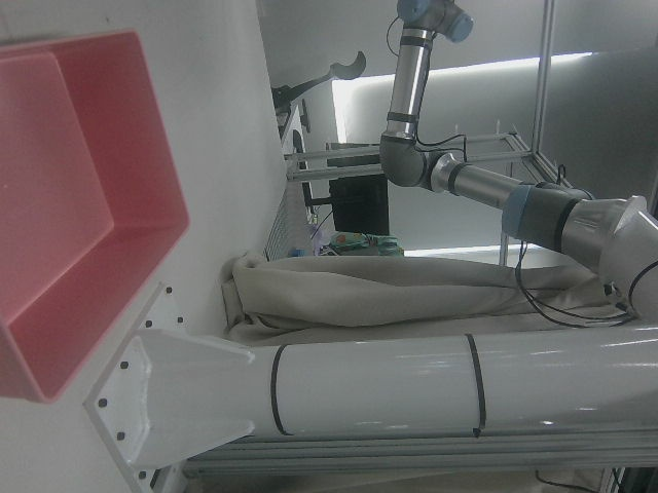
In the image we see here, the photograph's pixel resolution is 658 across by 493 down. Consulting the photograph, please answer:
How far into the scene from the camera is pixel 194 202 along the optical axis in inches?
35.44

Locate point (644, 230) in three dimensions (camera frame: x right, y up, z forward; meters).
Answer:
(0.514, 0.023, 0.779)

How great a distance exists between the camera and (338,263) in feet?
3.541

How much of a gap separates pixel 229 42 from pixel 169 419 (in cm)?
95.0

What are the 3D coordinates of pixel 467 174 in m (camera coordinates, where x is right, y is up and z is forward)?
(0.355, 0.184, 1.239)

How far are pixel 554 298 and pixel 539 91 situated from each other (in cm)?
84.4

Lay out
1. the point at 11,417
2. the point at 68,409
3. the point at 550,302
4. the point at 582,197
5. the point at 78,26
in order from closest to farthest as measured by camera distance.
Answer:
the point at 11,417, the point at 68,409, the point at 78,26, the point at 582,197, the point at 550,302

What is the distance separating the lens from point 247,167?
1.272 m

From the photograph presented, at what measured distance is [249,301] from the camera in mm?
997

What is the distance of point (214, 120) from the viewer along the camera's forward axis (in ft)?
3.447

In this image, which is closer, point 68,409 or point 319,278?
point 68,409

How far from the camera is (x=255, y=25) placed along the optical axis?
4.891ft

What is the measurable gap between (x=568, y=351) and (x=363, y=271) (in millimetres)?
535

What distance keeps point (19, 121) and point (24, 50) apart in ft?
0.327

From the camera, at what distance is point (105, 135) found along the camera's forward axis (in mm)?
568

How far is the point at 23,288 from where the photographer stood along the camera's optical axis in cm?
45.8

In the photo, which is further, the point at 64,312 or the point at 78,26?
the point at 78,26

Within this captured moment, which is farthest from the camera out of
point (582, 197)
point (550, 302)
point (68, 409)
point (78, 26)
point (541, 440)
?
point (550, 302)

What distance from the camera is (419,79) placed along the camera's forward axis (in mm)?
1204

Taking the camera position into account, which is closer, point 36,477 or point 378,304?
point 36,477

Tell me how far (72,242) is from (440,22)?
1035 millimetres

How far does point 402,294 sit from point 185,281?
447 millimetres

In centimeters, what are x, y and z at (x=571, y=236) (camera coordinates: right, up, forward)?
(45.0, 1.4, 89.3)
